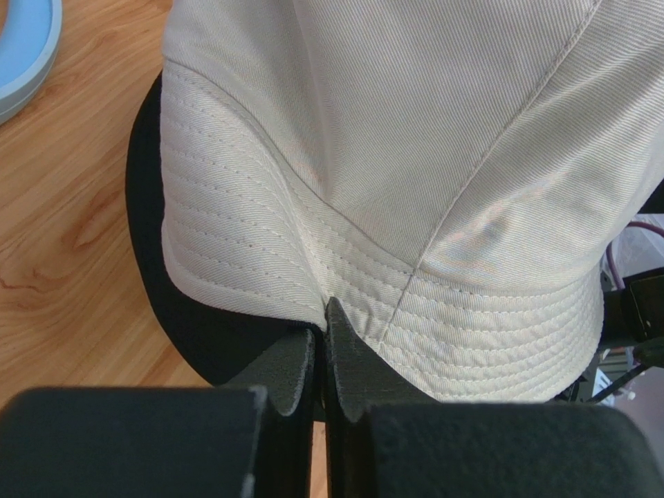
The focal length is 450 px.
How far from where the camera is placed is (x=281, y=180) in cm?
13.8

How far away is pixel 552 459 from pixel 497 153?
0.393ft

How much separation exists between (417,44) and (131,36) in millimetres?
298

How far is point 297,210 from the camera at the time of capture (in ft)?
0.474

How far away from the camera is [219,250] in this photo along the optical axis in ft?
0.415

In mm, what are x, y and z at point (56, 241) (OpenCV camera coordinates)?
(-172, -4, 275)

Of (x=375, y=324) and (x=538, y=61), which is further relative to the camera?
(x=375, y=324)

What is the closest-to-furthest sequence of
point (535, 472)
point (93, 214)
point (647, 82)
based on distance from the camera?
point (535, 472)
point (647, 82)
point (93, 214)

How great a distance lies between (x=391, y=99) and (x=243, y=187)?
2.04 inches

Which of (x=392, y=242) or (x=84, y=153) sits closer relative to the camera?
(x=392, y=242)

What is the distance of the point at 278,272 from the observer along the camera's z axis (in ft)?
0.403

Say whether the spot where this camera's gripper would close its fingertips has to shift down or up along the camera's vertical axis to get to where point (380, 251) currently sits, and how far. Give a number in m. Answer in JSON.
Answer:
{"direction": "up", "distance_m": 0.020}

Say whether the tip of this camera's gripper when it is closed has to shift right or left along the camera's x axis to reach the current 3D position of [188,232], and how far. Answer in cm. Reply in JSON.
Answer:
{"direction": "left", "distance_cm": 3.9}

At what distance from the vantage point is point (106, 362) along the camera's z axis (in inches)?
10.60

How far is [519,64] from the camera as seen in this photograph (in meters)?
0.129

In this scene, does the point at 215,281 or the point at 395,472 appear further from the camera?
the point at 215,281

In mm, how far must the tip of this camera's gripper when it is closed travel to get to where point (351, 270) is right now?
17

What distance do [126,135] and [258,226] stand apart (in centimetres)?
24.3

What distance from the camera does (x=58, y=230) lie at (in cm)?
27.7

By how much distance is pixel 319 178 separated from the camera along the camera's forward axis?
147 mm

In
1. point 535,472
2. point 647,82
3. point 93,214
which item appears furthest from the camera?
point 93,214

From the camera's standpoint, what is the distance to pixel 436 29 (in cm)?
13.1

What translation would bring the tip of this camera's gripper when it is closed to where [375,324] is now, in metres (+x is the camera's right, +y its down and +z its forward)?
(0.018, 0.005, 0.001)

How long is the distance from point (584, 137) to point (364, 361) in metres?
0.094

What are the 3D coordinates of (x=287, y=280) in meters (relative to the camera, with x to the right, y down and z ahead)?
(-0.012, 0.009, 0.123)

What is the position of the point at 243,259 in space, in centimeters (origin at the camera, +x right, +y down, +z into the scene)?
(-2.5, 0.3, 12.4)
